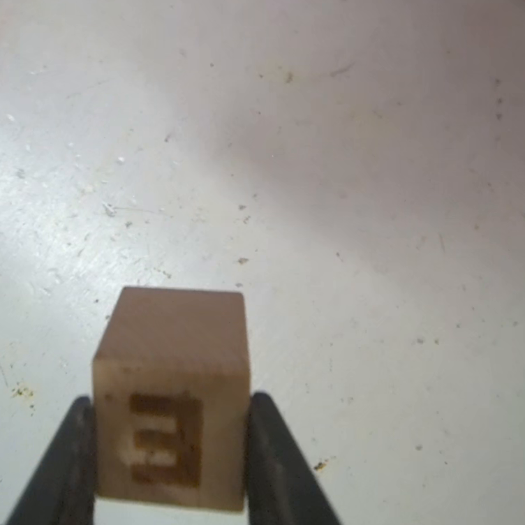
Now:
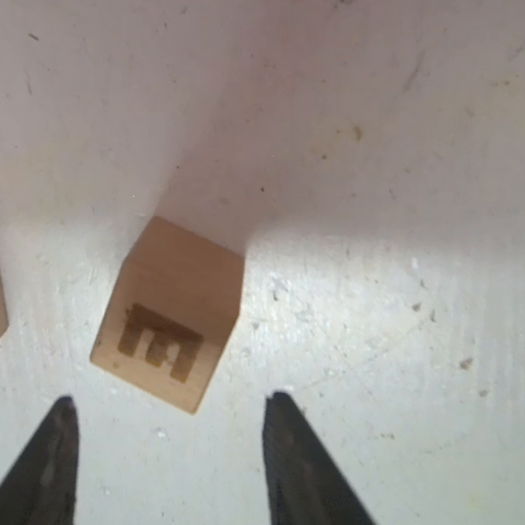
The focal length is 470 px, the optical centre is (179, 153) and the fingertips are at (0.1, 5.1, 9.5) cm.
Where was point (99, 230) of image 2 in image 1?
[87, 3]
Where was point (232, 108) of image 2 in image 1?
[232, 0]
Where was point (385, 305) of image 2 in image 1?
[225, 193]
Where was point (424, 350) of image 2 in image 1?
[226, 236]
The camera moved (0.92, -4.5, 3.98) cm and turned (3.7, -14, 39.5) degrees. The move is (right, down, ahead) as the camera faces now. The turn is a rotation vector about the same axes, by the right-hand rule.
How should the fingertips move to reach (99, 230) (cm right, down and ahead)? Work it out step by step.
In image 1: (87, 3)
Lens distortion: small, but non-square pixels can throw off triangulation
Estimated depth ≈ 14.7 cm
Right of the camera ≈ -2.5 cm
Down from the camera ≈ 2.2 cm
Offset = (right, down, depth) − fingertips = (-2.5, 2.2, 14.7) − (0.1, 5.1, 9.5) = (-2.6, -2.9, 5.2) cm
Between the fingers? no
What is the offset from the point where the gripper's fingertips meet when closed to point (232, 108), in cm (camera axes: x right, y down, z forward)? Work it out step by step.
In image 1: (232, 0)
Lens distortion: small
Corrected for the turn = (232, 0) rotated by (-3.7, 14, -39.5) degrees = (239, -10)
Disparity in y = -10 − 108 = -118 px
Pixels from centre = -10 − 153 = -163 px
Depth = (focal length × move down − pixels from centre × move ahead) ÷ disparity = (470 × (-4.5) − (-163) × 3.98) ÷ (-118) = (-2115 − (-648.74)) ÷ (-118) = -1466.26 ÷ (-118) = 12.4 cm
Right of the camera = (x − centre x) × depth ÷ focal length = (232 − 179) × 12.4 ÷ 470 = 1.4 cm
Down from the camera = (y − centre y) × depth ÷ focal length = (108 − 153) × 12.4 ÷ 470 = -1.2 cm
Offset = (right, down, depth) − fingertips = (1.4, -1.2, 12.4) − (0.1, 5.1, 9.5) = (1.3, -6.3, 2.9) cm
Between the fingers? no
